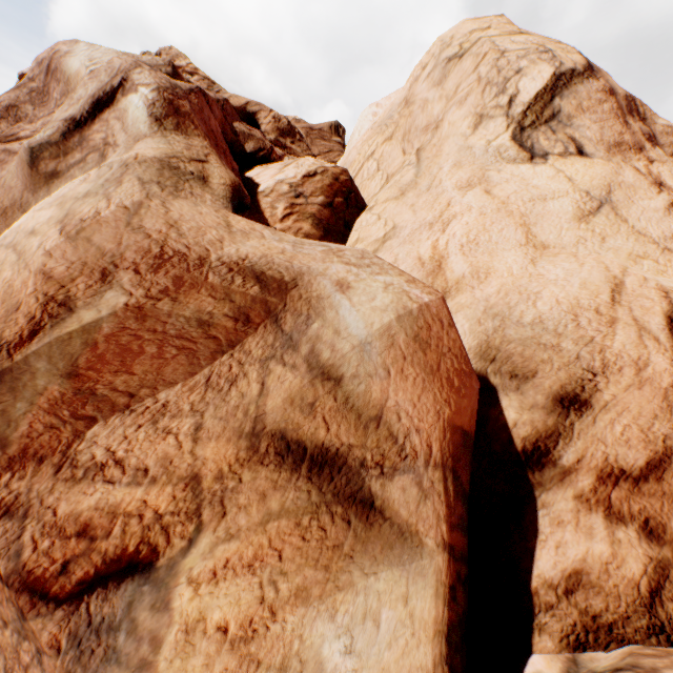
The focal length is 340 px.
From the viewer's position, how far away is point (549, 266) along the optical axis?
552 centimetres

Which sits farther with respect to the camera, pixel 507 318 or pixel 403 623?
pixel 507 318

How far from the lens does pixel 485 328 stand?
5148 mm

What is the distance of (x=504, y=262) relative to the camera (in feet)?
18.7

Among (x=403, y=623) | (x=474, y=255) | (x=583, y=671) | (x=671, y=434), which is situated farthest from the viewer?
(x=474, y=255)

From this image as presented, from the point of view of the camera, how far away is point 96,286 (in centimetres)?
390

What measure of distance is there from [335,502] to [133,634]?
2.08m

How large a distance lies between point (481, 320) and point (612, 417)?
2.02m

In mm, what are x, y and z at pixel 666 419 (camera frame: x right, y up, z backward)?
(3995, -1000, -4078)

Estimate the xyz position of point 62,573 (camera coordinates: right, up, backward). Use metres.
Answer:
(-2.57, -2.23, -3.16)

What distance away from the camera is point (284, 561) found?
10.8 ft

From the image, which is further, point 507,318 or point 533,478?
point 507,318

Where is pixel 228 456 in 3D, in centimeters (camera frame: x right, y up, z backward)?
(-117, -130, -364)

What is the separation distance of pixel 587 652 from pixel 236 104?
3661 cm

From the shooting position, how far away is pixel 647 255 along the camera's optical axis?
19.0 feet

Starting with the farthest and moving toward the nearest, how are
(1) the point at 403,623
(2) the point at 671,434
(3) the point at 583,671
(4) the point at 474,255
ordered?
(4) the point at 474,255
(2) the point at 671,434
(3) the point at 583,671
(1) the point at 403,623

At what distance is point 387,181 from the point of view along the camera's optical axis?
1001 centimetres

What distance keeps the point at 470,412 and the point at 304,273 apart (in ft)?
8.23

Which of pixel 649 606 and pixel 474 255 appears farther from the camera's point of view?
pixel 474 255

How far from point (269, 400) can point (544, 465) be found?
11.0 ft

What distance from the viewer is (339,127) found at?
123ft

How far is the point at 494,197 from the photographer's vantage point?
21.9 feet

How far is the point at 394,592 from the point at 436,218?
5.98 meters
